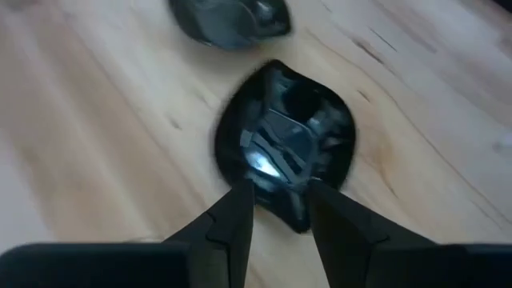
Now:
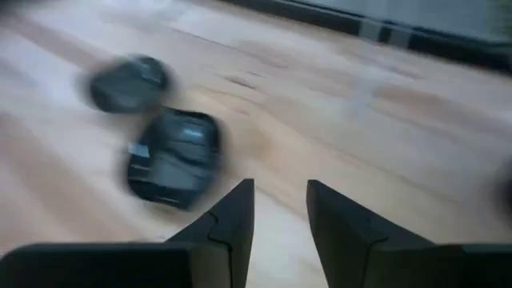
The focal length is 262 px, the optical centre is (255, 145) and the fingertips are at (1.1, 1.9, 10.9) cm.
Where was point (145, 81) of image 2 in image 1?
[247, 6]
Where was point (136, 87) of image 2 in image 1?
[233, 14]
